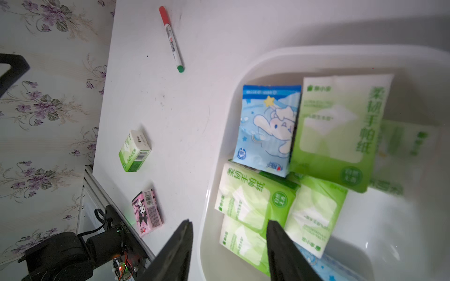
<question>Is it the green-and-white packet @ (314, 211) or the red-capped marker pen @ (163, 12) that's closer to the camera? Tell me briefly.</question>
<answer>That would be the green-and-white packet.</answer>
<question>Do you know how wide the pink tissue packet @ (147, 216) is? In mm, please. Tell me briefly.</question>
<answer>It's about 46 mm across.</answer>
<question>How far away from the viewer does the pink tissue packet @ (147, 216) sit? In mm, please. Tell me briefly.</question>
<answer>Close to 297 mm.</answer>
<question>How far is the green-and-white packet @ (314, 211) away from the pink tissue packet @ (147, 216)? In mm, please. Tell me briefly.</question>
<answer>Close to 284 mm.</answer>
